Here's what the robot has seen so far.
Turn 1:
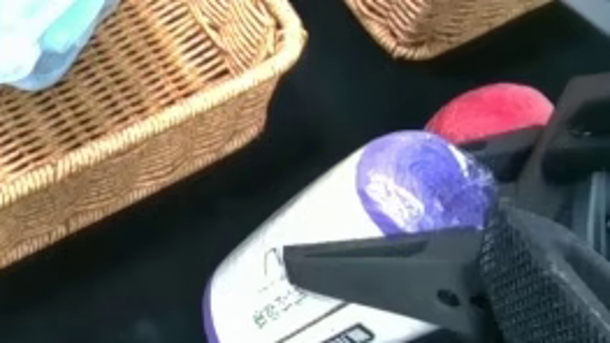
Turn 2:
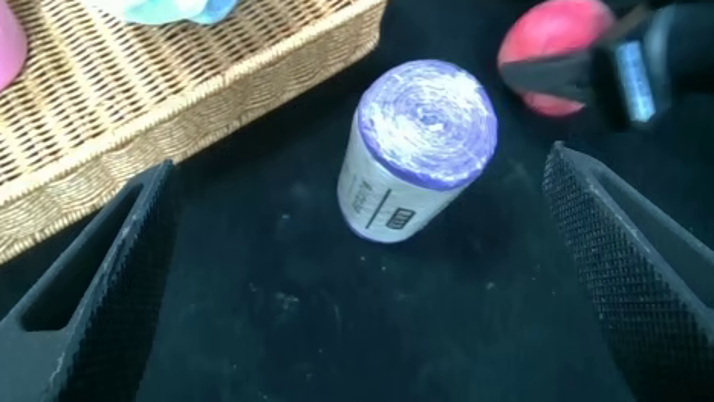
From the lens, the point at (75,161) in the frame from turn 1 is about 0.294 meters away.
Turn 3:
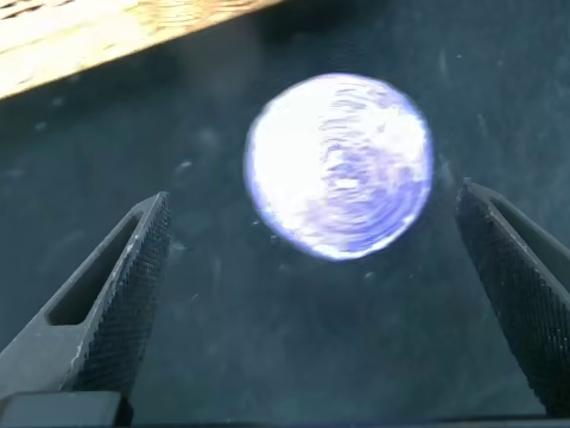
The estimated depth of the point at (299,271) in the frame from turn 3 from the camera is 0.251 meters.
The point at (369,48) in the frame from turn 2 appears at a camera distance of 0.357 meters.
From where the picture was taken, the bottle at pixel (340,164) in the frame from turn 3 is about 0.127 meters away.
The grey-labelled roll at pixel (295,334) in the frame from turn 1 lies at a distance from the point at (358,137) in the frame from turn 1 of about 0.171 meters.
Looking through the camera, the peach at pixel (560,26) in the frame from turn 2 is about 0.298 meters away.
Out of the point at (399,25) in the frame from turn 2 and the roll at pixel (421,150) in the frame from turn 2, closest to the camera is the roll at pixel (421,150) in the frame from turn 2.
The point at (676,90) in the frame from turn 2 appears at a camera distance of 0.256 meters.
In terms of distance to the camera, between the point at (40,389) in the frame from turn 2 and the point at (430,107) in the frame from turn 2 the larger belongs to the point at (430,107) in the frame from turn 2.
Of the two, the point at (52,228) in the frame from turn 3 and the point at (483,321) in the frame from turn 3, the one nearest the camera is the point at (52,228) in the frame from turn 3.
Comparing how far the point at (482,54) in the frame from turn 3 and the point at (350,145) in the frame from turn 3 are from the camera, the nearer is the point at (350,145) in the frame from turn 3.
